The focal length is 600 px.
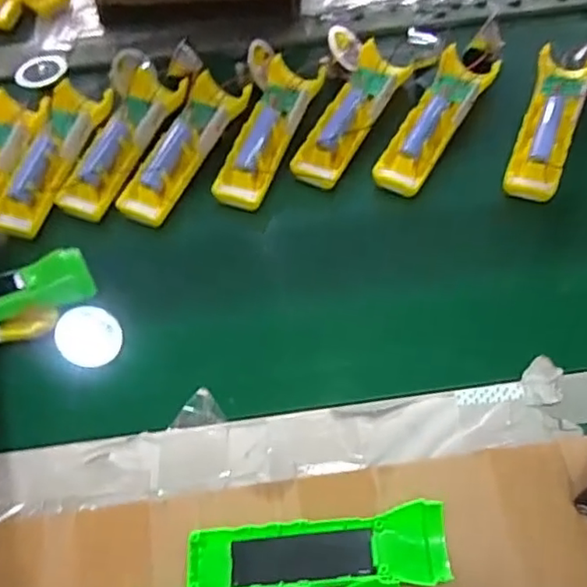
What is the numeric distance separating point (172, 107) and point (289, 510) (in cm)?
38.6

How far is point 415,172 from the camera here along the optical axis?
0.55 m

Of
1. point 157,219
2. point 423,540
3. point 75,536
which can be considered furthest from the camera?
point 157,219

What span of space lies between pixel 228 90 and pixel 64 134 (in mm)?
153

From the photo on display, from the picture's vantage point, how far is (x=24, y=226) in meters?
0.55

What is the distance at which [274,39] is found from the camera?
2.208 feet

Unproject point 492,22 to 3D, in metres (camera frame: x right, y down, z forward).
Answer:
(0.193, -0.244, 0.635)

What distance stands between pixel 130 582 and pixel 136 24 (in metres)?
0.56

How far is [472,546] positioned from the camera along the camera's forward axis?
35.9 cm

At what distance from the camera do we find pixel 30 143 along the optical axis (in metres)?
0.59

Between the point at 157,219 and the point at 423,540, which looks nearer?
the point at 423,540

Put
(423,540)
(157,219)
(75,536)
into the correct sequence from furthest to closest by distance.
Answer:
(157,219), (75,536), (423,540)

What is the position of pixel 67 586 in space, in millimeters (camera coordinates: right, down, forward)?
(-148, 193, 371)

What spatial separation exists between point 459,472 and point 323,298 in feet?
0.67

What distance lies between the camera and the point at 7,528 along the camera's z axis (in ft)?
1.30

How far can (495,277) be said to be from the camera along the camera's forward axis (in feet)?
1.77

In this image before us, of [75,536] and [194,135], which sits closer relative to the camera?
[75,536]

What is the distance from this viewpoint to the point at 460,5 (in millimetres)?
682

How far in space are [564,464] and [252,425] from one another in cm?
22.0

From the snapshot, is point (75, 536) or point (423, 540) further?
point (75, 536)

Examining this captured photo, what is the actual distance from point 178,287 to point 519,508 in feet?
1.05

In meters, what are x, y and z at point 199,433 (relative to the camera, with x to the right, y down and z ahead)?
(-0.068, 0.106, 0.435)

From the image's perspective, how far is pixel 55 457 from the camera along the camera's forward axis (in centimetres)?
42.6
